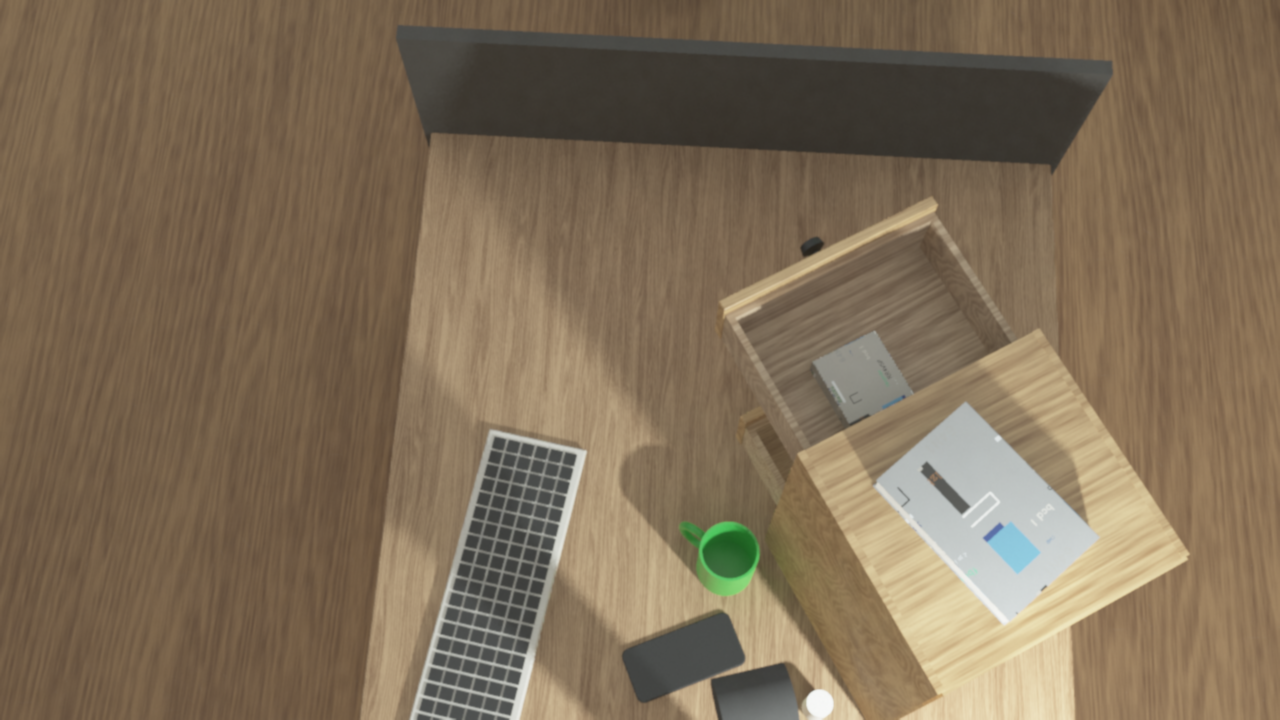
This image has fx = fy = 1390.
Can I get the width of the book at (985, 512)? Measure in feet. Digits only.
0.4
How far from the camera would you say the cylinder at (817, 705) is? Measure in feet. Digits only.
5.5
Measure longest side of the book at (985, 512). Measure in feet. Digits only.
0.6
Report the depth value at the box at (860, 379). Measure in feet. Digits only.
4.9
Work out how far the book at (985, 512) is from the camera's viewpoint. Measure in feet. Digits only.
4.5
